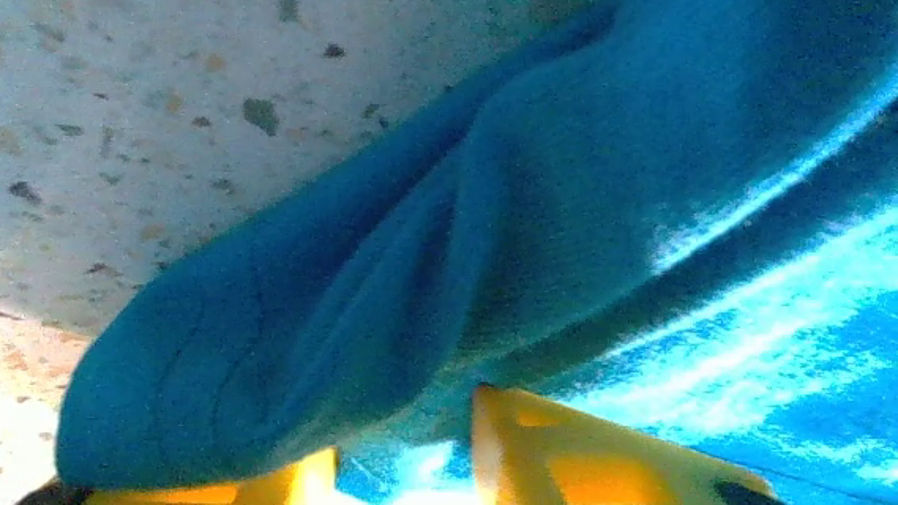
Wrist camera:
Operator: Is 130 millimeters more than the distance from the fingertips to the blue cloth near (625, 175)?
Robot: yes
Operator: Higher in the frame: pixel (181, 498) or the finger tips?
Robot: the finger tips
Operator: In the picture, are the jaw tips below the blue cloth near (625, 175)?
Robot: yes
